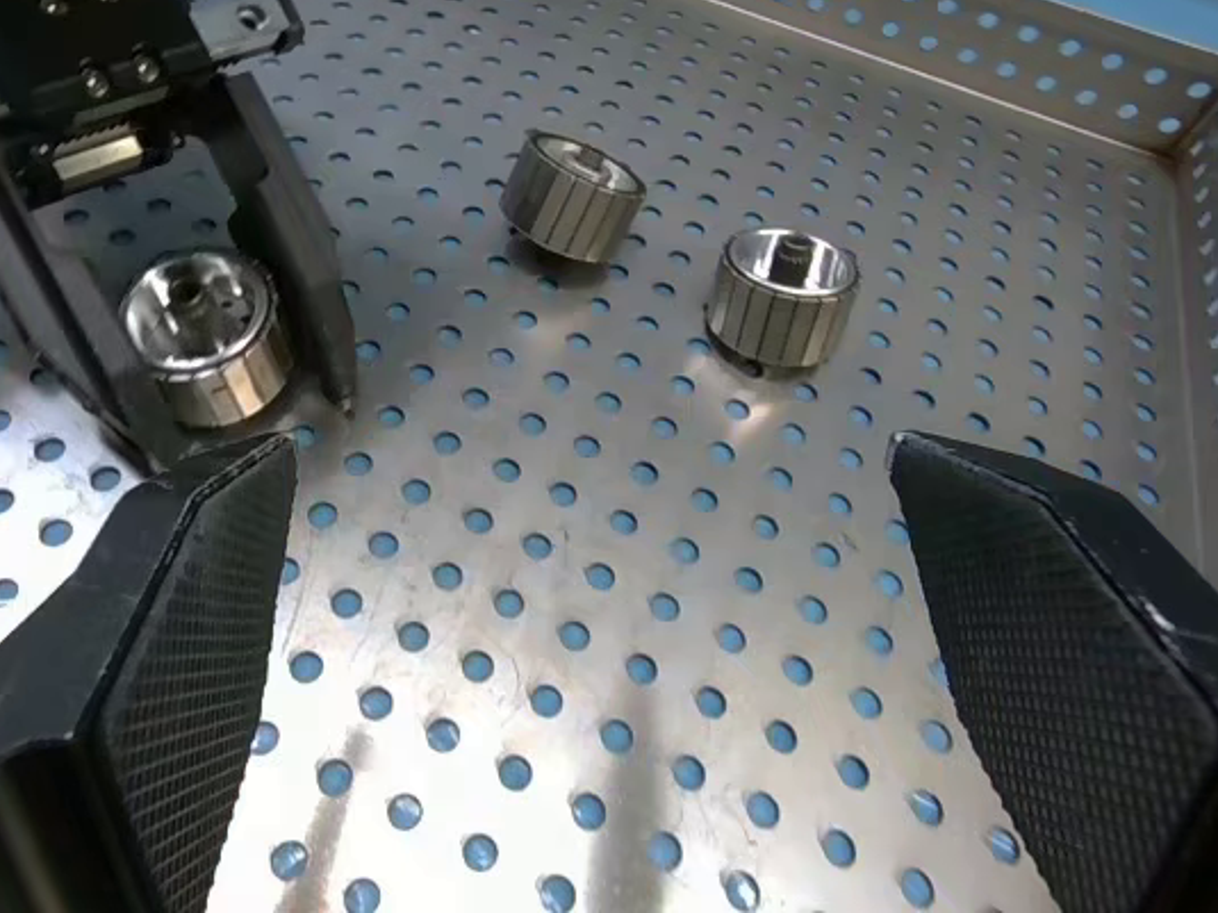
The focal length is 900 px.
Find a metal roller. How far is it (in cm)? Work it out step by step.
Location: (574, 196)
Opposite edges: (513, 170), (627, 227)
Size in the image = sqrt((627 - 513)^2 + (227 - 170)^2) = 127 px
True size ≈ 3.5 cm
Distance = focal length * true size / size in the image = 900 * 3.5 / 127 = 24.8 cm
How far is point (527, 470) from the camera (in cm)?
21.0
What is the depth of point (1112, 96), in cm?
32.8
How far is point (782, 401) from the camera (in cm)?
23.4
